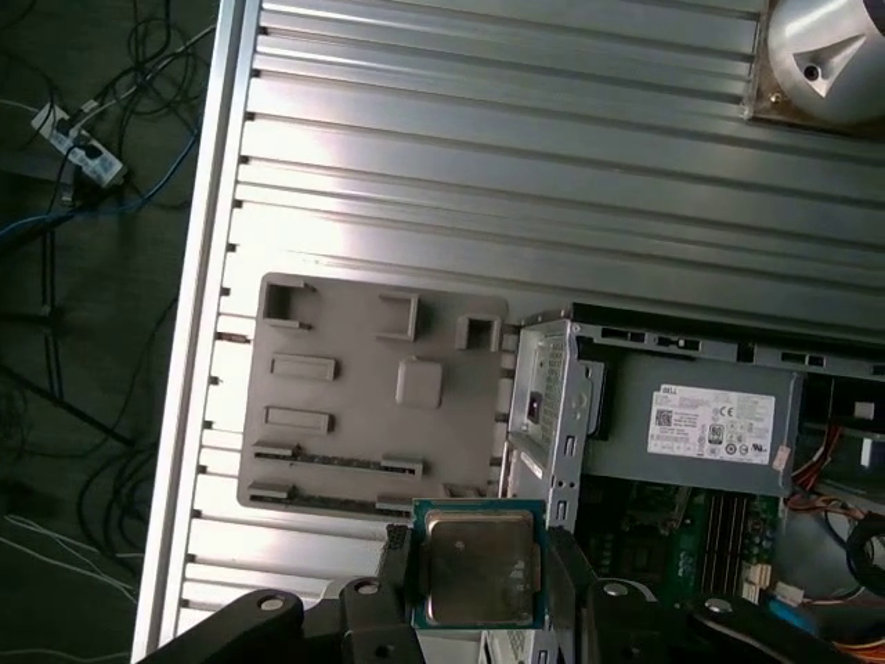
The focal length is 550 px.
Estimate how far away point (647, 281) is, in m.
0.500
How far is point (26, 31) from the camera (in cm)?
131.3
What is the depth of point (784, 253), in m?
0.504
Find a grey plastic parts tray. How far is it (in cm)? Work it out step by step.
Location: (379, 393)
Edge pixels: (250, 388), (505, 416)
Apparent size = sqrt((505 - 250)**2 + (416 - 388)**2) = 257 px
Actual size ~ 22.7 cm
Distance from the camera = focal length * actual size / apparent size = 550 * 22.7 / 257 = 48.6 cm
